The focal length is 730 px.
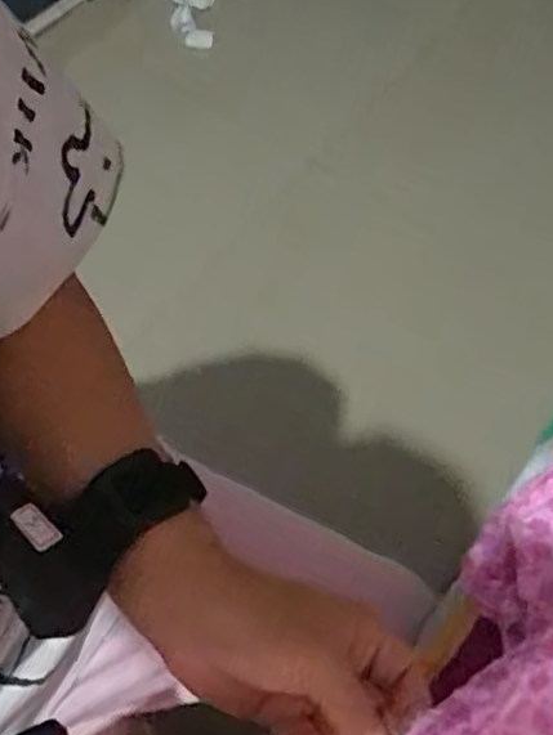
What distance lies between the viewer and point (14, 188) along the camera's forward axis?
11.36 inches

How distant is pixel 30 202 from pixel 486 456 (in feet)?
4.497

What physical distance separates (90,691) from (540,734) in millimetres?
289

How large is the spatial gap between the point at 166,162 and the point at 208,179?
101mm

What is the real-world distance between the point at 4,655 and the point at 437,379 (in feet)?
3.941

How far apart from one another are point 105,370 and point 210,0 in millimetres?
1415

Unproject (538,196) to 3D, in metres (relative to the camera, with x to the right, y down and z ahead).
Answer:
(0.441, -0.290, 1.235)

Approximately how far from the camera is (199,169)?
1.579 m

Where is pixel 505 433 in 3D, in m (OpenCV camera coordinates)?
(0.467, 0.133, 1.511)

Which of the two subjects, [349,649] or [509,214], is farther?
[509,214]

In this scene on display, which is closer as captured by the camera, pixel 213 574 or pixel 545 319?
pixel 213 574

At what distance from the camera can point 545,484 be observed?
513 mm

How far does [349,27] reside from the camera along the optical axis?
1.402m

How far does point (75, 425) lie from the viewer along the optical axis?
1.152 feet

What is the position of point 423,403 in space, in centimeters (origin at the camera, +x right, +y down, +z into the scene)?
(31.5, 7.7, 158.5)

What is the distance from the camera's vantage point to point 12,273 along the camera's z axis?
313 millimetres

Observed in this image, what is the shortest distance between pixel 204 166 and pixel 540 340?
2.567ft

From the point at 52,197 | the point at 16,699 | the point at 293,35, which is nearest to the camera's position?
the point at 52,197

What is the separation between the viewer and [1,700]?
0.443 metres

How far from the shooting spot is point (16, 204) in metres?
0.293

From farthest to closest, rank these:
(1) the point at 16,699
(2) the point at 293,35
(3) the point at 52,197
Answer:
(2) the point at 293,35, (1) the point at 16,699, (3) the point at 52,197

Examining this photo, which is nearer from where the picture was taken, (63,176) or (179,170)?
(63,176)

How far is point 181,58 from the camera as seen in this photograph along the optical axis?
1538mm
